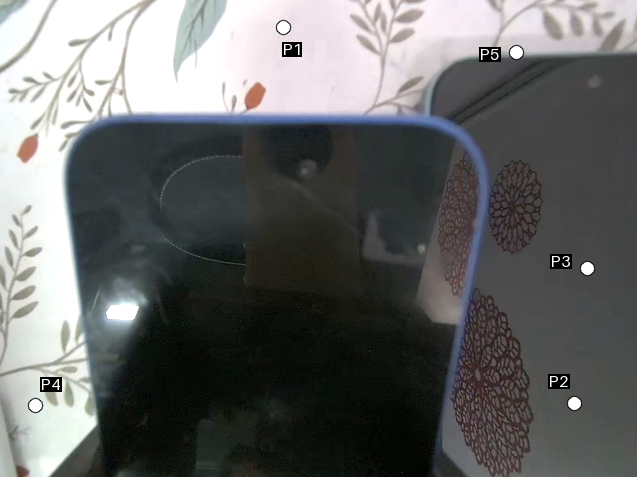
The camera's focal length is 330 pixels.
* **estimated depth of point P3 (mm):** 108
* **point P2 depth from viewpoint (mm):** 109
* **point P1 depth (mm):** 109
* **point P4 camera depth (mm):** 104
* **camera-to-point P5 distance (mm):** 114
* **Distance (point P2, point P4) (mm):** 175
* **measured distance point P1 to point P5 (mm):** 73
